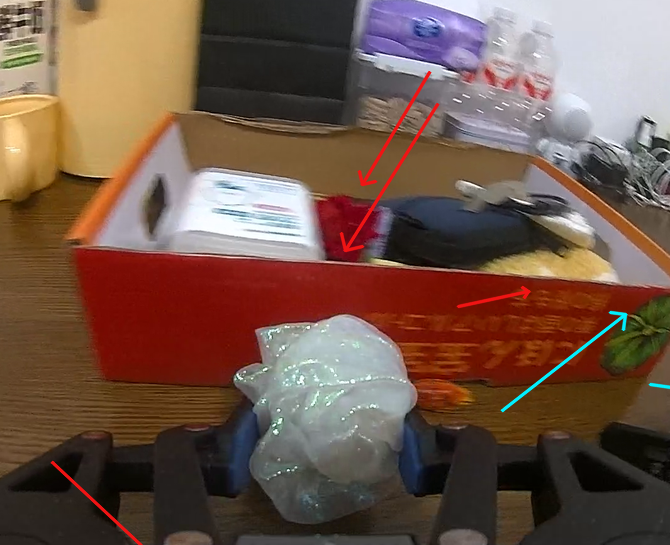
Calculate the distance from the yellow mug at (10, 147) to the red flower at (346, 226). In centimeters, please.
26.1
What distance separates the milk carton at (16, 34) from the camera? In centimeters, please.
36.3
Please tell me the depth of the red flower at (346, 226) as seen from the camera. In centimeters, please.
27.9
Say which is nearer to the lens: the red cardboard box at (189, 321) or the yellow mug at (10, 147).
red cardboard box
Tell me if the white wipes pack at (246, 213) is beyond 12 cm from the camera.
Yes.
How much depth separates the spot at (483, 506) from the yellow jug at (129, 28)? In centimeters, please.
25.7
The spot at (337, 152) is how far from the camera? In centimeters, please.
38.1
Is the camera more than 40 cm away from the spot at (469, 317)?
No.
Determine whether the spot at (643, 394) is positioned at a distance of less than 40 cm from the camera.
Yes.
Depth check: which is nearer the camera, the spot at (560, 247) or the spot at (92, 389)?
spot at (92, 389)
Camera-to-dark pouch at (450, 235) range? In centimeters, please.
24.5
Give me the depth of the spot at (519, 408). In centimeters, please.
21.7
